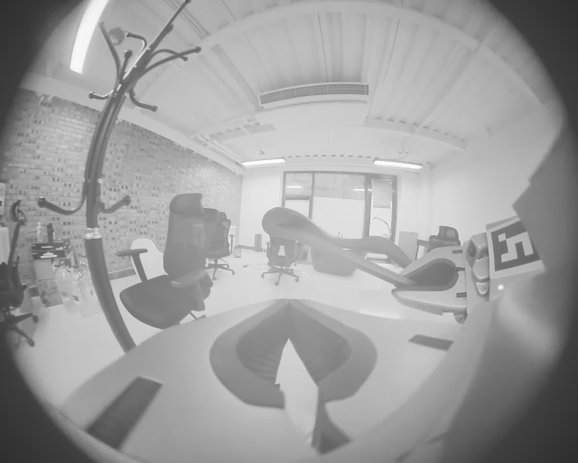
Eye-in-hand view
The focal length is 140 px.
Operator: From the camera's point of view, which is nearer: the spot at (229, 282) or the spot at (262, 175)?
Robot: spot at (229, 282)
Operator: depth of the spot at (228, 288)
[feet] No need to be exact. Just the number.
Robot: 10
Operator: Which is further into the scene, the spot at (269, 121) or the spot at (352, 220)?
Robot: spot at (352, 220)
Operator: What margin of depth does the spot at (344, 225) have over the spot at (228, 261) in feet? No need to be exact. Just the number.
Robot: 5
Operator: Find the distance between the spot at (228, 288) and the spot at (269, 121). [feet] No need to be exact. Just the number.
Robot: 14
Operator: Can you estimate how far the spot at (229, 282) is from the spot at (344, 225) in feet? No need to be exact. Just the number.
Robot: 18
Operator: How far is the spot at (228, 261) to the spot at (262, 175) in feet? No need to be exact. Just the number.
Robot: 15
